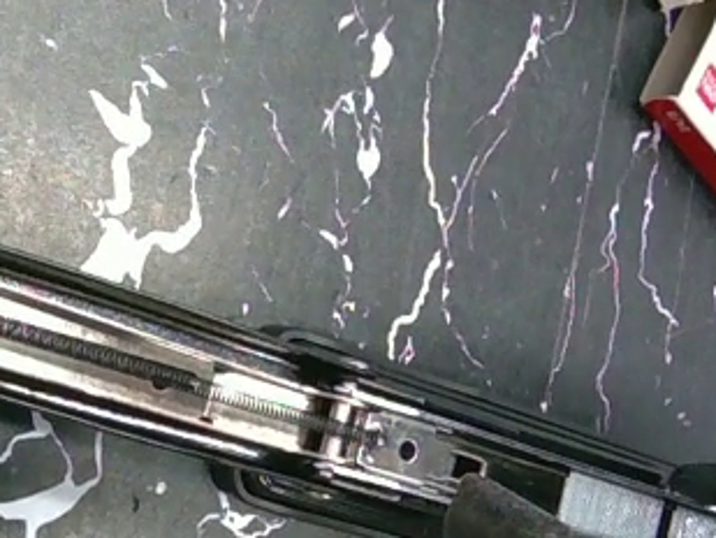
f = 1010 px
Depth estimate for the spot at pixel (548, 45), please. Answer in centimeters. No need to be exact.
about 25 centimeters

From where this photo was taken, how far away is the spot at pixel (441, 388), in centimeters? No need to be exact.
about 22 centimeters

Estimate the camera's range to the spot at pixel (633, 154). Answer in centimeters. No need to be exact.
about 27 centimeters

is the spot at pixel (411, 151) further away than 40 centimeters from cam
no

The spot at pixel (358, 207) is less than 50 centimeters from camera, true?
yes

